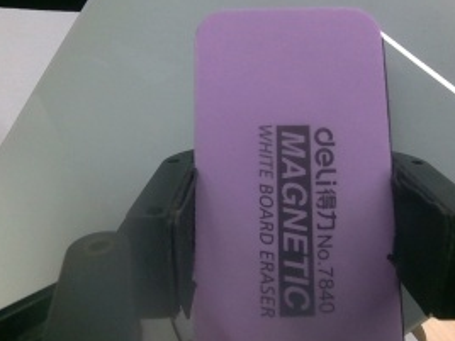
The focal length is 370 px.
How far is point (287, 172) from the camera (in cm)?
8.9
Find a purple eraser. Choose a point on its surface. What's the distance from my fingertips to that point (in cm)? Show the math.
Where the fingertips would meet: pixel (286, 177), depth ≈ 11.2 cm
Purple eraser: pixel (296, 299), depth ≈ 8.6 cm
Forward = object depth - fingertip depth = 8.6 - 11.2 = -2.6 cm
Right of the fingertips ≈ 0.0 cm
Down from the fingertips ≈ 2.7 cm
Straight-line distance = √(forward² + right² + down²) = √((-2.6)² + 0.0² + 2.7²) = 3.7 cm
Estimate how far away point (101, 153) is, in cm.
18.4
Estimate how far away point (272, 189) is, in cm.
8.9
